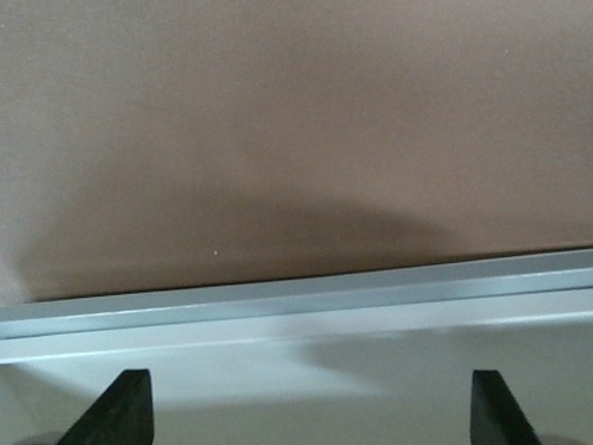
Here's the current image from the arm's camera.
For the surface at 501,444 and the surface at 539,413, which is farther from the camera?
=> the surface at 539,413
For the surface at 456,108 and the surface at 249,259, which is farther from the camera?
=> the surface at 249,259
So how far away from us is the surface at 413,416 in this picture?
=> 0.198 m
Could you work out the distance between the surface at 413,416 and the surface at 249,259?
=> 0.083 m
